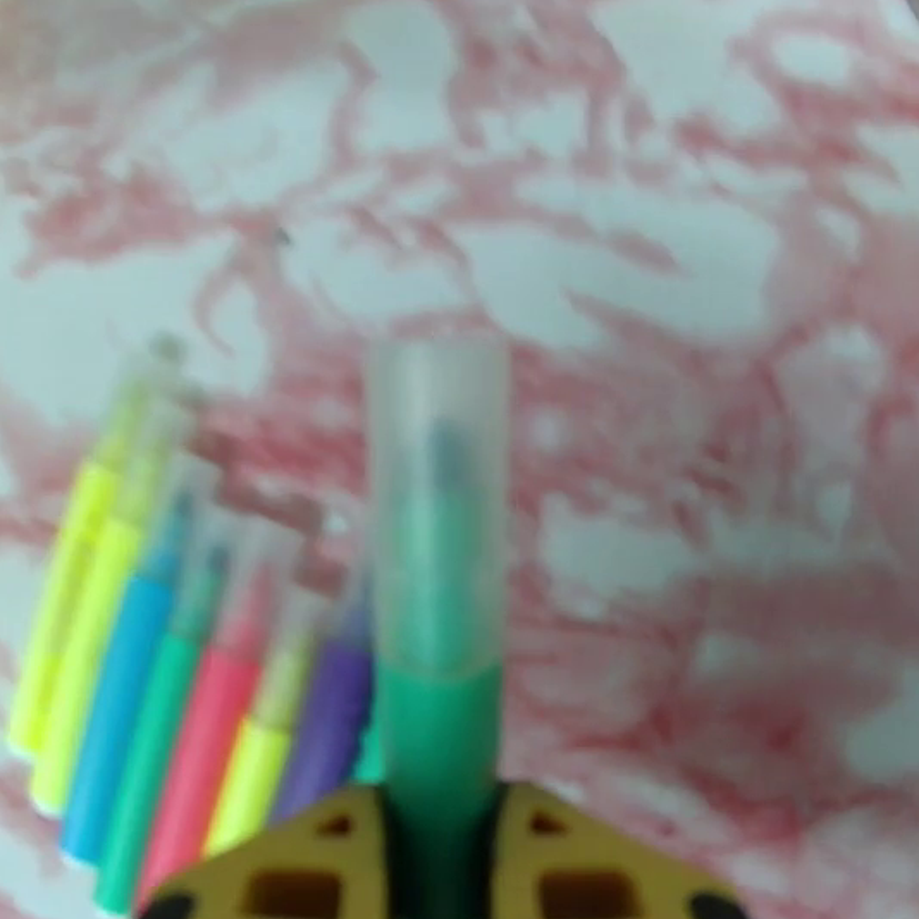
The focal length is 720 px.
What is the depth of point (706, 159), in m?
0.18
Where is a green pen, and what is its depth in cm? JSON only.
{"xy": [437, 393], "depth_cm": 7.0}
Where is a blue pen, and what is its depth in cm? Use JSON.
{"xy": [141, 618], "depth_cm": 17.7}
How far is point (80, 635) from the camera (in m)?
0.18
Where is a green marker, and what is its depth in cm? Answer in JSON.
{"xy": [209, 563], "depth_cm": 17.7}
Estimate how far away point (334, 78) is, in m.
0.21
